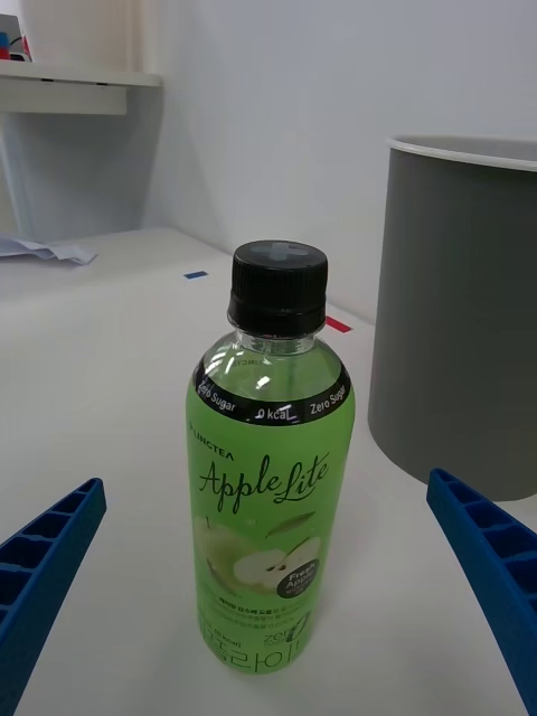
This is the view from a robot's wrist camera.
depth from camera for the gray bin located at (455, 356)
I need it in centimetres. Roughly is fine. 28 cm
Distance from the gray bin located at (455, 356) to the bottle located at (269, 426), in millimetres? 184 mm
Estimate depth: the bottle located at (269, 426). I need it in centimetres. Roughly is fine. 14 cm
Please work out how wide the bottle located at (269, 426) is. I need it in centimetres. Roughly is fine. 6 cm
